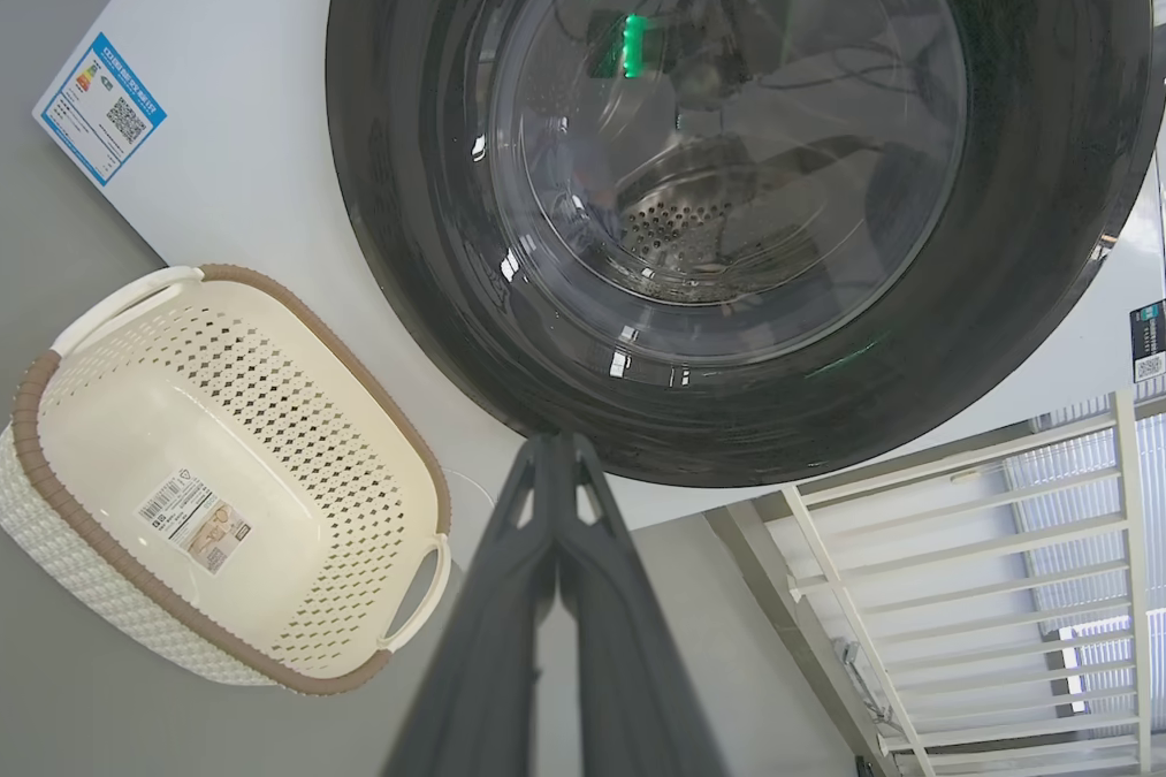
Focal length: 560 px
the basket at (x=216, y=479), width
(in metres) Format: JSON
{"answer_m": 0.28}
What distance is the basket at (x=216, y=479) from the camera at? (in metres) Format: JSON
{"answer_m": 0.47}
